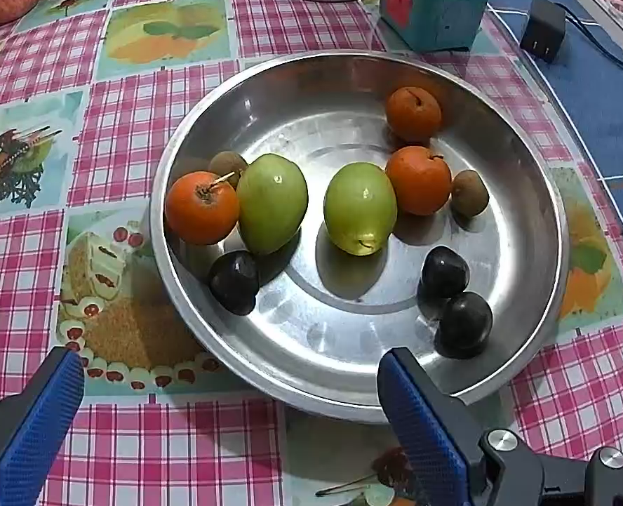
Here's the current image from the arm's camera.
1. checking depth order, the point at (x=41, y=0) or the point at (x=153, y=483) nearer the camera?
The point at (x=153, y=483)
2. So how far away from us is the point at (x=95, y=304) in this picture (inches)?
8.6 inches
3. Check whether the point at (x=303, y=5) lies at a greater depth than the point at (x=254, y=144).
Yes
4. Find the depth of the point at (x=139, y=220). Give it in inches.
9.6 inches
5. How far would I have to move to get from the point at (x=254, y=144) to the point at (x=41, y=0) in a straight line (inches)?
15.1 inches
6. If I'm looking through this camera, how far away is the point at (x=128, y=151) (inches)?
10.6 inches
